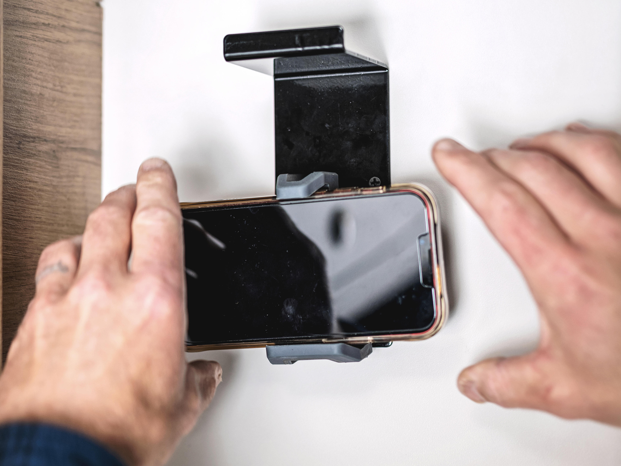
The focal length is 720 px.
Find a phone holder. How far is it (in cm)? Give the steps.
Pixel: (321, 130)
Endpoints: (311, 28), (343, 361)
Apparent span = √((343 − 311)² + (361 − 28)²) = 335 px
Actual span ≈ 18.4 cm
Depth = focal length × actual span ÷ apparent span = 720 × 18.4 ÷ 335 = 39.5 cm
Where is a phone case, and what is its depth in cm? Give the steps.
Pixel: (357, 193)
Endpoints: (186, 345), (441, 253)
Apparent span = √((441 − 186)² + (345 − 253)²) = 271 px
Actual span ≈ 13.5 cm
Depth = focal length × actual span ÷ apparent span = 720 × 13.5 ÷ 271 = 35.9 cm
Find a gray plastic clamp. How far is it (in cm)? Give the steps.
Pixel: (317, 352)
Endpoints: (267, 354), (373, 350)
Apparent span = √((373 − 267)² + (354 − 350)²) = 106 px
Actual span ≈ 5.4 cm
Depth = focal length × actual span ÷ apparent span = 720 × 5.4 ÷ 106 = 36.7 cm
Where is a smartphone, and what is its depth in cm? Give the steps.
Pixel: (315, 269)
Endpoints: (186, 278), (441, 259)
Apparent span = √((441 − 186)² + (278 − 259)²) = 256 px
Actual span ≈ 13.3 cm
Depth = focal length × actual span ÷ apparent span = 720 × 13.3 ÷ 256 = 37.4 cm
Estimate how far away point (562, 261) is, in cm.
31.1
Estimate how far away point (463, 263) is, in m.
0.383
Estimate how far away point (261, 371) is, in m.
0.420
